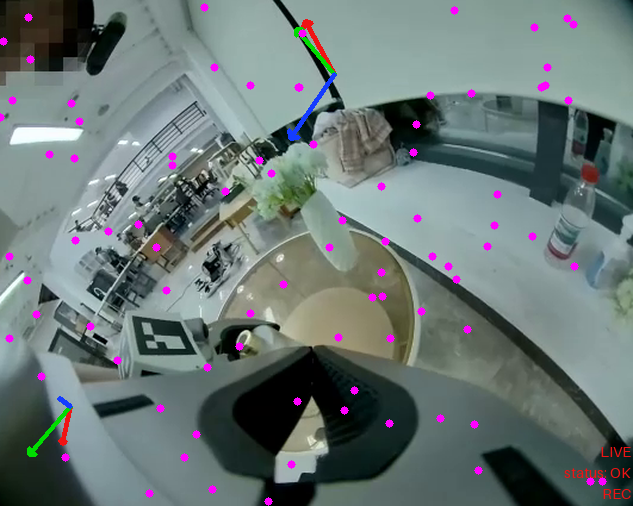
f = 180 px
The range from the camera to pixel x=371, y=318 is 23.5 inches.
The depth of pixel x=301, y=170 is 10.3 inches.
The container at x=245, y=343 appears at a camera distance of 7.9 inches.
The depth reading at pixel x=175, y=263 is 124.1 inches.
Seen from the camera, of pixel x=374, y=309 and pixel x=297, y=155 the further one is pixel x=374, y=309.
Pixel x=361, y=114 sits 25.2 inches from the camera.
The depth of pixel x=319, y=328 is 26.7 inches.
